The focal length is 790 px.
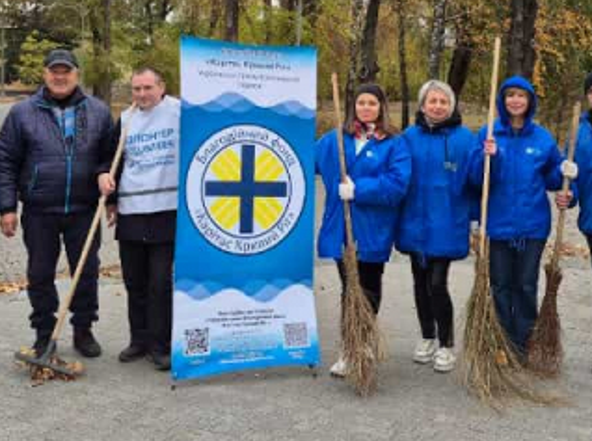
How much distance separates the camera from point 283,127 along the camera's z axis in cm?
446

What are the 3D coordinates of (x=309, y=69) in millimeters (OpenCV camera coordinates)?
(80, -861, 4483)

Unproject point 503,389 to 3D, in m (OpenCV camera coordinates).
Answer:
(1.07, 0.87, 4.09)

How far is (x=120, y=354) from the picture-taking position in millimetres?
4855

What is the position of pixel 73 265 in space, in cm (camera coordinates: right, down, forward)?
(-128, 25, 479)

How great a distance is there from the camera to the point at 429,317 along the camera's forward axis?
4.67m

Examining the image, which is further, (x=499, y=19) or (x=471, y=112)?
(x=471, y=112)

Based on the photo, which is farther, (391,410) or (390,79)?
(390,79)

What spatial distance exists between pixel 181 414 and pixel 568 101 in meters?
20.4

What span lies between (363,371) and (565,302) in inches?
106

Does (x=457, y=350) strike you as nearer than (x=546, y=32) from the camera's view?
Yes

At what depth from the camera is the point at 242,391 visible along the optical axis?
169 inches

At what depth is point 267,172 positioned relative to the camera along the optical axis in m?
4.44

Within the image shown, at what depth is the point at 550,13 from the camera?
18432 mm

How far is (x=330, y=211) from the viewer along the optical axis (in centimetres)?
447

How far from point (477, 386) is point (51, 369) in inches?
89.8

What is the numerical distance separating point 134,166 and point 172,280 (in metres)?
0.68

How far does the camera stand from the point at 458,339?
522cm

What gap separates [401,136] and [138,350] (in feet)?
6.59

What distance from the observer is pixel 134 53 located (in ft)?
103

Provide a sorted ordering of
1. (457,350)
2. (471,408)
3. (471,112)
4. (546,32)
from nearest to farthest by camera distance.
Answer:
(471,408) → (457,350) → (546,32) → (471,112)

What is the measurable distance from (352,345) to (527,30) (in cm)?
1021

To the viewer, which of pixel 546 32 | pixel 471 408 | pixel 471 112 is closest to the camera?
pixel 471 408
